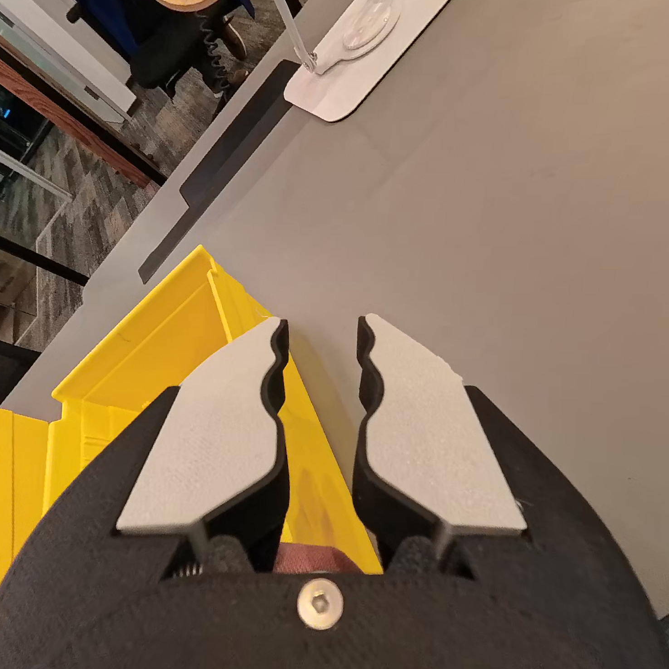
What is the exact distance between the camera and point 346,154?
405 mm

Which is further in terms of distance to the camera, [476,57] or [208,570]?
[476,57]

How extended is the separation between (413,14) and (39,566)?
0.557 meters

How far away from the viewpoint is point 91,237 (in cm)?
278.8

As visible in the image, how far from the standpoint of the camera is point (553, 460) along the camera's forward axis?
0.205m

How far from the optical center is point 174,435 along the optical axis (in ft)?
0.253

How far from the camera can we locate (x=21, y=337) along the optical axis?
283.1 cm

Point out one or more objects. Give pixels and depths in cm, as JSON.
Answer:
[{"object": "grey table", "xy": [548, 244], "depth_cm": 25.3}]

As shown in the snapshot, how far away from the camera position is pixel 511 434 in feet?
0.261

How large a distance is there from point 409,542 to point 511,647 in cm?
1.8

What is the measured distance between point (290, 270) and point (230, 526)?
1.104 feet

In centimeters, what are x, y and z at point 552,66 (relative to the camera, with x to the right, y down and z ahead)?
(17.2, -21.2, 30.6)

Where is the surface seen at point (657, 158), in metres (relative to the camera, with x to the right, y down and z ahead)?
(0.199, -0.108, 0.239)

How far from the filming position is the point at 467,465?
0.072 meters

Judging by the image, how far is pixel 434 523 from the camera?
0.062 m

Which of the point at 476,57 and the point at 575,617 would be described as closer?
the point at 575,617

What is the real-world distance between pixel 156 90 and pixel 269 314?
152.44 inches
